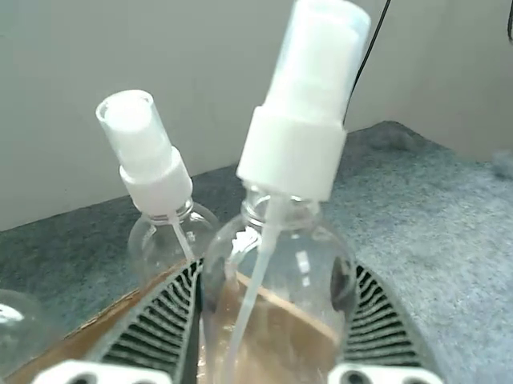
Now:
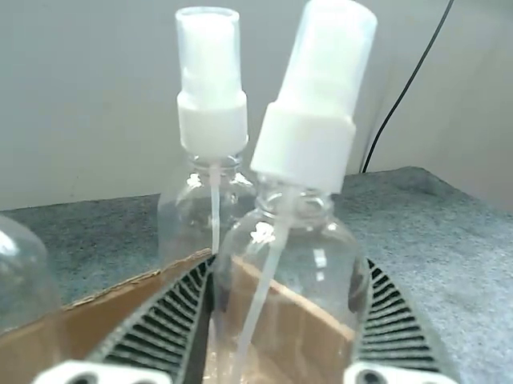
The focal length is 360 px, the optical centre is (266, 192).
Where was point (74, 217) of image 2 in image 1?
[71, 228]
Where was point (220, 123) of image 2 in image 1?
[163, 184]
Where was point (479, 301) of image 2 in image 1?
[439, 257]
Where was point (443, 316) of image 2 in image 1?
[405, 277]
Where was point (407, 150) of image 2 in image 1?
[381, 105]
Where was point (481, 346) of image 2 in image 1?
[436, 301]
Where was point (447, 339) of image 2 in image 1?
[407, 299]
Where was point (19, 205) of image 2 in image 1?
[20, 223]
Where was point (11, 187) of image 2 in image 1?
[9, 209]
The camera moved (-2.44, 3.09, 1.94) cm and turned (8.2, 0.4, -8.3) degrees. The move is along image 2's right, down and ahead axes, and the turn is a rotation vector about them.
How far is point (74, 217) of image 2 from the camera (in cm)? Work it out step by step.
Same point in image 1: (71, 228)
Lens distortion: small
With the camera's turn undone = (71, 228) rotated by (-8.2, -0.4, 8.3) degrees = (57, 251)
Shift in y = 251 - 217 = 34 px
Pixels from centre = 251 - 192 = 59 px
Depth = (focal length * move down - pixels from centre * move ahead) / shift = (360 * 3.09 - 59 * 1.94) / 34 = (1112.4 - 114.46) / 34 = 997.94 / 34 = 29.4 cm
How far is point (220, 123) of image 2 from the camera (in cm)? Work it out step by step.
Same point in image 1: (163, 184)
Lens distortion: small
With the camera's turn undone = (163, 184) rotated by (-8.2, -0.4, 8.3) degrees = (158, 220)
Shift in y = 220 - 123 = 97 px
Pixels from centre = 220 - 192 = 28 px
Depth = (focal length * move down - pixels from centre * move ahead) / shift = (360 * 3.09 - 28 * 1.94) / 97 = (1112.4 - 54.32) / 97 = 1058.08 / 97 = 10.9 cm
